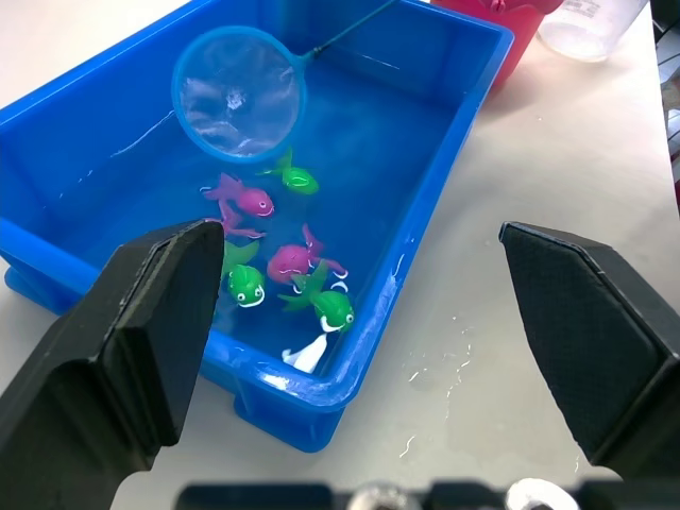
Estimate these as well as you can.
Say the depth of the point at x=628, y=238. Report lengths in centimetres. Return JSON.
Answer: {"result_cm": 32.8}
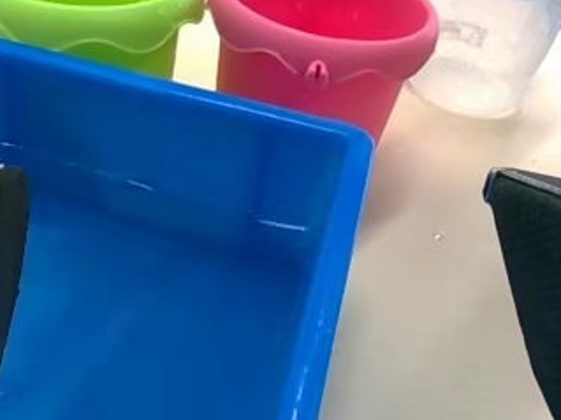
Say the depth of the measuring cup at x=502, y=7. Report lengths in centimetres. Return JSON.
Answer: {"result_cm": 42.2}
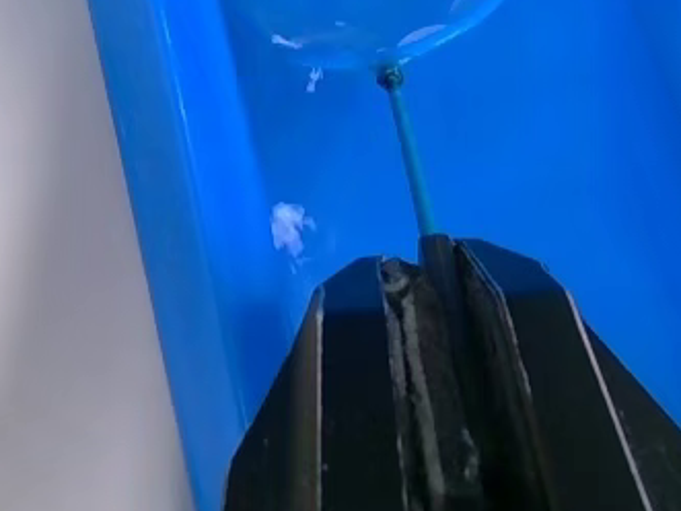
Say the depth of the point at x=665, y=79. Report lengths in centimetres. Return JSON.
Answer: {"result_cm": 23.9}
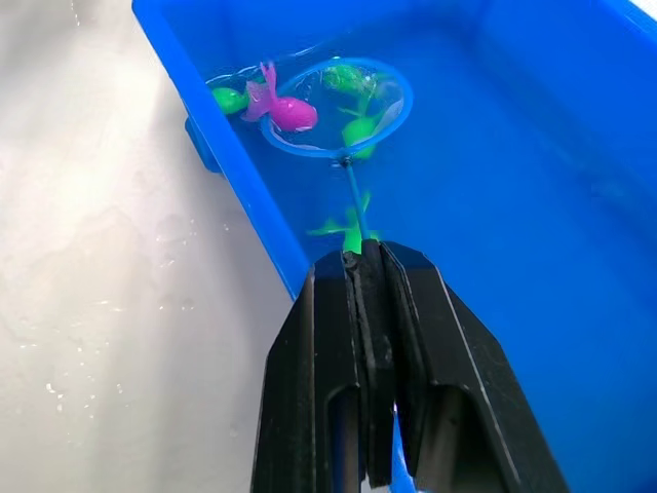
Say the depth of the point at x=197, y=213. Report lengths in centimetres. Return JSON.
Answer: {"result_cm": 22.7}
